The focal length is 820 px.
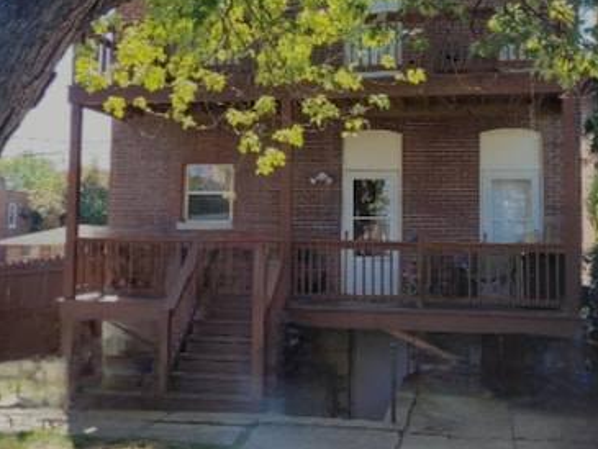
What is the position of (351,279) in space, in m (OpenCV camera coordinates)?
(0.85, 0.88, 13.30)

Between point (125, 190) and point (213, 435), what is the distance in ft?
20.7

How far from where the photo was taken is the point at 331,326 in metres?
11.8

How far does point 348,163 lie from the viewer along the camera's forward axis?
539 inches

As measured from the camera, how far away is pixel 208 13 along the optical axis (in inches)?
275

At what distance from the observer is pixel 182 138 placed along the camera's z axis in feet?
46.8

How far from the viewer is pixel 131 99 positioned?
12373 mm

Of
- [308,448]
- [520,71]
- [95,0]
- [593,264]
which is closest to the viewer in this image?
[95,0]

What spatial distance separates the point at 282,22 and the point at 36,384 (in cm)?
767

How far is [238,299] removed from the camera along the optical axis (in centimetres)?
1294

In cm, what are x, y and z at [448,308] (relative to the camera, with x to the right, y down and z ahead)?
(210, 118, 1156)

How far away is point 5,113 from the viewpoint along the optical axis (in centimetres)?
447

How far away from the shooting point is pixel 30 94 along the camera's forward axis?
460 cm

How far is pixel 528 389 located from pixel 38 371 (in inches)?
324

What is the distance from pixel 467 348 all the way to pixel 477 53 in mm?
6508

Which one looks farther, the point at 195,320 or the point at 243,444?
the point at 195,320

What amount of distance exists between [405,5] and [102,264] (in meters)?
6.58

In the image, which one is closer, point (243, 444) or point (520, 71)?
point (243, 444)

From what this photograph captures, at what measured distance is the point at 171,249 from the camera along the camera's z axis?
12.4 meters

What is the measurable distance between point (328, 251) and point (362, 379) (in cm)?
207

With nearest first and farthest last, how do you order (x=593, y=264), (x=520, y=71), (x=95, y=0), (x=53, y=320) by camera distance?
1. (x=95, y=0)
2. (x=520, y=71)
3. (x=593, y=264)
4. (x=53, y=320)

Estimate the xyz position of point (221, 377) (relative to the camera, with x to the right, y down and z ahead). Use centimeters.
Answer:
(-102, 204, 1125)
